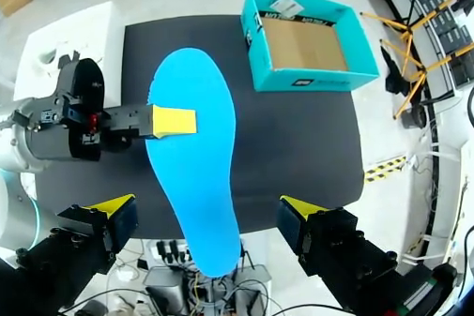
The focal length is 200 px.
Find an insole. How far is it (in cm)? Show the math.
Position in the image: (194, 161)
Edges: (150, 164), (231, 161)
Size in pixels = √((231 − 150)² + (164 − 161)²) = 81 px
Physical size ≈ 7.6 cm
Distance = focal length × physical size / size in pixels = 200 × 7.6 / 81 = 18.8 cm
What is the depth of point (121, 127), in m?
0.17
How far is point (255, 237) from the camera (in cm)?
110.8
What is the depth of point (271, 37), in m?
0.59
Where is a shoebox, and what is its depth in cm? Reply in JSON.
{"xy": [307, 38], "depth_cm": 59.9}
